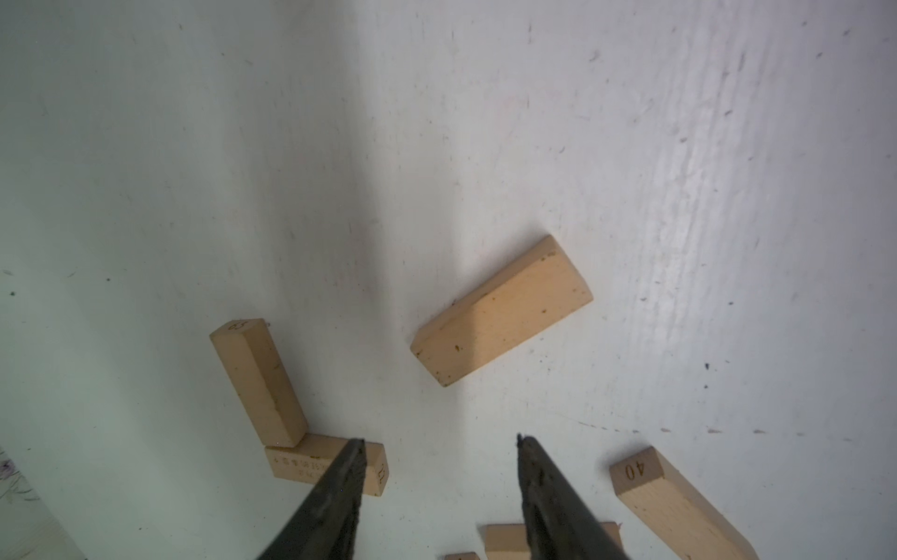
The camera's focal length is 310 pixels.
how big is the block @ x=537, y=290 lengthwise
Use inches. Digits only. 2.9
